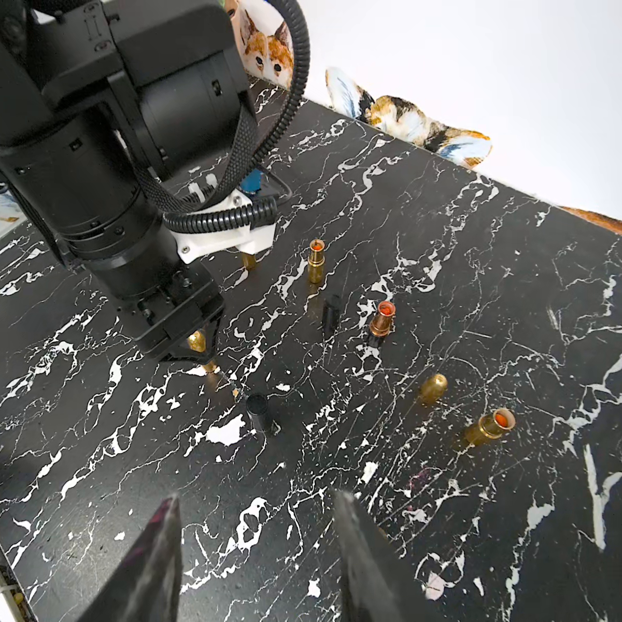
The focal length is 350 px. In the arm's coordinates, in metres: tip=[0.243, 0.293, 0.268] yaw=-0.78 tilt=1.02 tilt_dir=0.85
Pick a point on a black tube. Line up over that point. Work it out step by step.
Black tube: at (260, 212)
Going straight down, the gripper lands at: (291, 535)
Offset right in the image ~ -0.004 m
Offset up in the image ~ 0.127 m
Image right, in the arm's axes = (cos(yaw), sin(yaw)) = (cos(-0.78), sin(-0.78)) = (0.711, -0.703)
Image up, in the arm's axes = (-sin(yaw), cos(yaw)) = (0.703, 0.711)
Move = offset right * image right + offset up * image up = -0.004 * (0.711, -0.703) + 0.127 * (0.703, 0.711) = (0.086, 0.093) m
Target = tip + move = (0.243, 0.293) + (0.086, 0.093) = (0.329, 0.386) m
Distance to move = sqrt(0.086**2 + 0.093**2) = 0.127 m
Lined up already (within 0.02 m)? 0.127 >= 0.02, so no
